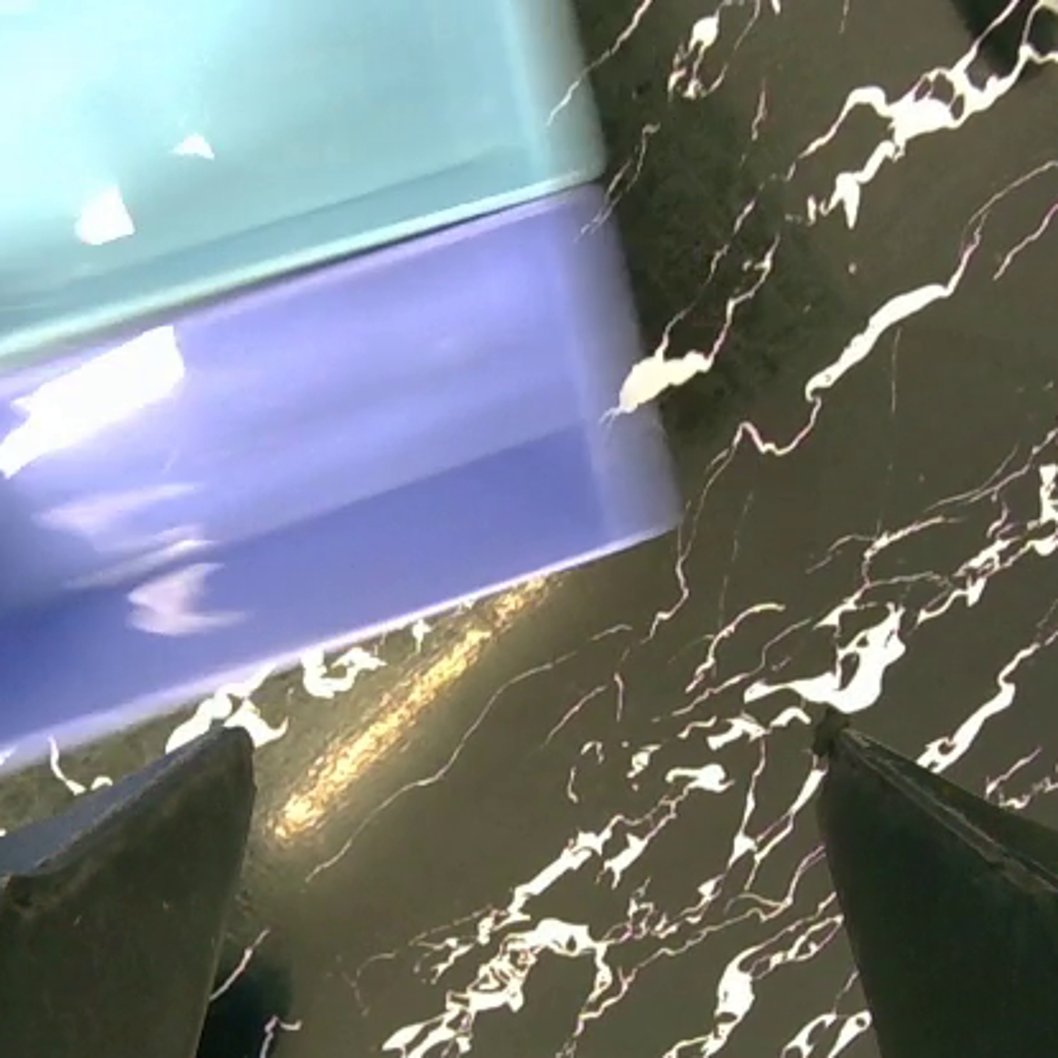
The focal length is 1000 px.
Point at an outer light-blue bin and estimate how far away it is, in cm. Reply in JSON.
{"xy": [353, 447], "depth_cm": 26.6}
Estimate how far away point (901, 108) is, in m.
0.261
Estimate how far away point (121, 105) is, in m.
0.223
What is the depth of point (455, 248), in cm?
25.0
